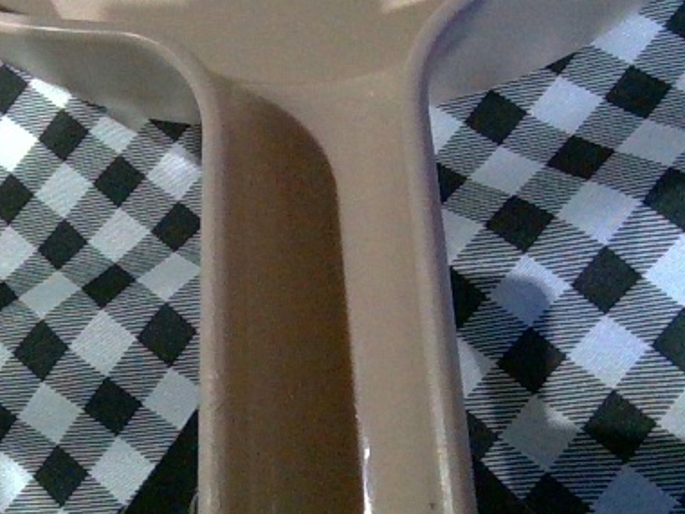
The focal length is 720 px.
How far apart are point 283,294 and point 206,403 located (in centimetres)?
1.9

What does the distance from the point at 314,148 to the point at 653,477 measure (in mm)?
92

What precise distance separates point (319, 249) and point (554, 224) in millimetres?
72

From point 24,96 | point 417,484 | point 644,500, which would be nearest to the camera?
point 417,484

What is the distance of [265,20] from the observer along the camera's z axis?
0.525 ft

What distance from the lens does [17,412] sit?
152mm

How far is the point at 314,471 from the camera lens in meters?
0.082

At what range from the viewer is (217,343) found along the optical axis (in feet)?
0.257

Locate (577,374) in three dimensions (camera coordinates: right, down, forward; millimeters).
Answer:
(45, 23, 145)

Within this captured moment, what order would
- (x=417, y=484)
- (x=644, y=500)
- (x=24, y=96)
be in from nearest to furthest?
(x=417, y=484)
(x=644, y=500)
(x=24, y=96)

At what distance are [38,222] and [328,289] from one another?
10.1cm

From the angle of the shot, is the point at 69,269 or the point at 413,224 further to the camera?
the point at 69,269

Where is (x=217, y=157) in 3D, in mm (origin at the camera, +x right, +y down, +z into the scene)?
(-16, -12, 88)

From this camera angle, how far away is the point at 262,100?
0.099 metres

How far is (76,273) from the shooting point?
15.9 cm

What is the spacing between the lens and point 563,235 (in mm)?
148

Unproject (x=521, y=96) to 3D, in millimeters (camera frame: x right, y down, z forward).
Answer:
(38, -35, 162)

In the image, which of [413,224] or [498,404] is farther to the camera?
[498,404]

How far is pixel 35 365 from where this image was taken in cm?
15.3

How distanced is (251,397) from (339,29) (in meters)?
0.102

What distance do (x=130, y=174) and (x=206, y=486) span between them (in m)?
0.108

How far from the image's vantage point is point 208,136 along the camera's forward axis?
0.298ft

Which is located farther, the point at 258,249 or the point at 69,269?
the point at 69,269
